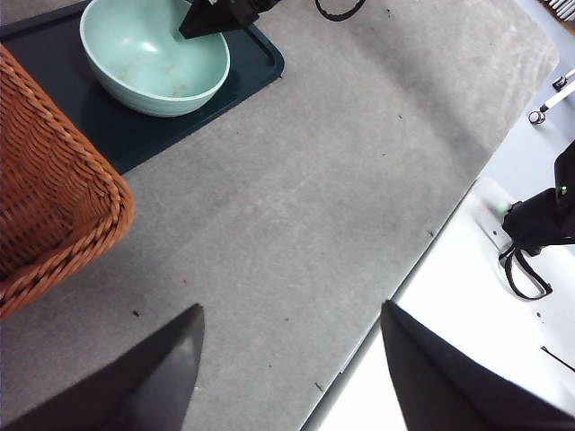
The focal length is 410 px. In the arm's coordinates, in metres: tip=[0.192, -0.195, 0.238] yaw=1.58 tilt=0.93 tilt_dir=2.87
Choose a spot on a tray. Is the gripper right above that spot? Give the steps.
Tray: pixel (135, 131)
Going straight down, the gripper lands at: (194, 395)
Error right in the image ≈ -0.080 m
Error up in the image ≈ 0.213 m
Image right, in the arm's axes = (cos(yaw), sin(yaw)) = (cos(1.58), sin(1.58)) = (-0.009, 1.000)
Image up, in the arm's axes = (-sin(yaw), cos(yaw)) = (-1.000, -0.009)
Move = error right × image right + error up × image up = -0.080 × (-0.009, 1.000) + 0.213 × (-1.000, -0.009) = (-0.212, -0.082) m
Target = tip + move = (0.192, -0.195) + (-0.212, -0.082) = (-0.020, -0.277) m
Length of the move = √((-0.212)² + (-0.082)²) = 0.227 m
Lined up (within 0.02 m)? 0.227 ≥ 0.02, so no
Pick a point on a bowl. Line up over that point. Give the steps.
Bowl: pixel (157, 59)
Going straight down, the gripper lands at: (194, 395)
Error right in the image ≈ -0.074 m
Error up in the image ≈ 0.297 m
Image right, in the arm's axes = (cos(yaw), sin(yaw)) = (cos(1.58), sin(1.58)) = (-0.009, 1.000)
Image up, in the arm's axes = (-sin(yaw), cos(yaw)) = (-1.000, -0.009)
Move = error right × image right + error up × image up = -0.074 × (-0.009, 1.000) + 0.297 × (-1.000, -0.009) = (-0.296, -0.077) m
Target = tip + move = (0.192, -0.195) + (-0.296, -0.077) = (-0.104, -0.272) m
Length of the move = √((-0.296)² + (-0.077)²) = 0.306 m
Lined up to begin with (within 0.02 m)? 0.306 ≥ 0.02, so no
